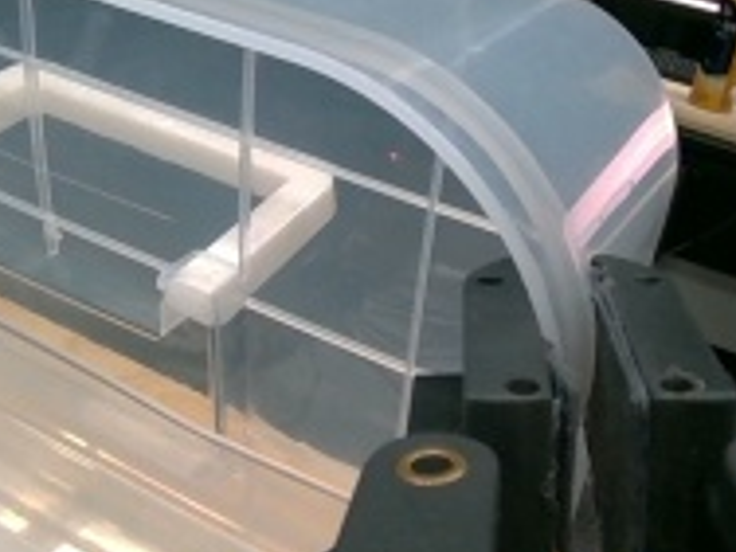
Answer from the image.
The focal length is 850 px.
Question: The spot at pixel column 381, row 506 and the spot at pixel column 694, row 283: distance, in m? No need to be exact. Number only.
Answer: 1.60

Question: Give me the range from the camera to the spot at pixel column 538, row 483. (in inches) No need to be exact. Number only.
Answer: 3

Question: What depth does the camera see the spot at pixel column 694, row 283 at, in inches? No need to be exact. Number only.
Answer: 61

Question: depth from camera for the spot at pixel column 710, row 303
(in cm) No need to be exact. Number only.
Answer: 154

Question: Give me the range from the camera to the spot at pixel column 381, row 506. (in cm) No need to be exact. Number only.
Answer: 7

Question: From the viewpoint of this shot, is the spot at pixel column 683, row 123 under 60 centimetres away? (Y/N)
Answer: N

